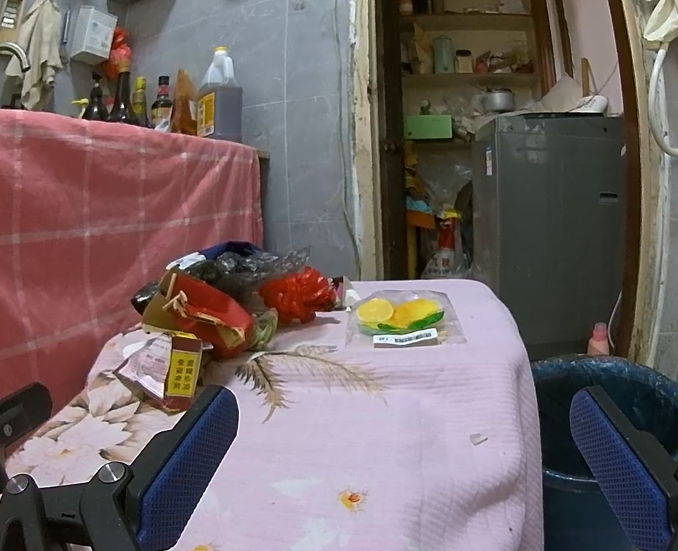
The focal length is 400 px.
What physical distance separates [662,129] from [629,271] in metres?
0.391

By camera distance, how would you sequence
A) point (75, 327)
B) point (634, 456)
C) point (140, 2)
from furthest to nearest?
point (140, 2), point (75, 327), point (634, 456)

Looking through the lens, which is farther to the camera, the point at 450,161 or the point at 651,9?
the point at 450,161

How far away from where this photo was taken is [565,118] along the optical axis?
3.420ft

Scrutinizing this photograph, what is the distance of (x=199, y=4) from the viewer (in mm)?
879

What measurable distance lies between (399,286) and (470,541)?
44.7 centimetres

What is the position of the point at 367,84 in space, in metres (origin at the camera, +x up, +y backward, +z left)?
(0.441, -0.839, -0.054)

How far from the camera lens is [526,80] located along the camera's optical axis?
1823mm

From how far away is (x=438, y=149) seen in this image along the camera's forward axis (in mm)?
1936

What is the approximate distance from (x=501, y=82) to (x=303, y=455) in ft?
7.261

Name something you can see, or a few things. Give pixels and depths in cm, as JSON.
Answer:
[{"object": "blue bucket", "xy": [581, 533], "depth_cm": 29.3}]

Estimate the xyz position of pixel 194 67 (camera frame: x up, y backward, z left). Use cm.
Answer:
(55.0, -91.7, 40.9)

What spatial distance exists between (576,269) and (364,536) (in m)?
1.246

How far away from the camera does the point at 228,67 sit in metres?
0.766

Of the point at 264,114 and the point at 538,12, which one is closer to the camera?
the point at 264,114

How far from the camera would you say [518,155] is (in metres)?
1.101

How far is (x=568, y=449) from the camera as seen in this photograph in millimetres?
495

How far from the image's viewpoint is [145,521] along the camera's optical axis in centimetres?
6.1
